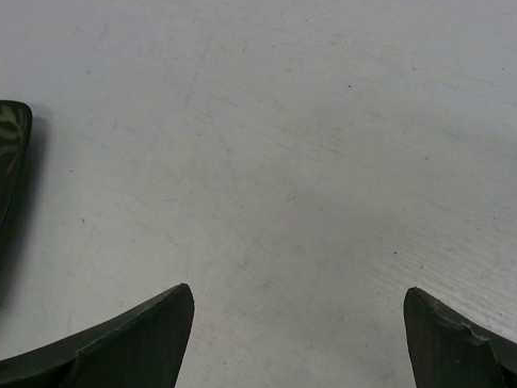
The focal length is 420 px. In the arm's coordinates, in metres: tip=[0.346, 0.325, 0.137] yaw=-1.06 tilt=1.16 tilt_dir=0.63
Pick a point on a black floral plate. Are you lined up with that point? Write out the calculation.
Black floral plate: at (2, 123)
Going straight down, the gripper lands at: (353, 324)
Error right in the picture: about -0.281 m
Error up in the picture: about 0.161 m
Picture right, in the arm's axes = (cos(yaw), sin(yaw)) = (cos(-1.06), sin(-1.06)) = (0.489, -0.872)
Picture up, in the arm's axes = (-sin(yaw), cos(yaw)) = (0.872, 0.489)
Move = error right * picture right + error up * picture up = -0.281 * (0.489, -0.872) + 0.161 * (0.872, 0.489) = (0.003, 0.324) m
Target = tip + move = (0.346, 0.325) + (0.003, 0.324) = (0.349, 0.649) m
Length of the move = sqrt(0.003^2 + 0.324^2) = 0.324 m
Lined up (within 0.02 m)? 0.324 >= 0.02, so no
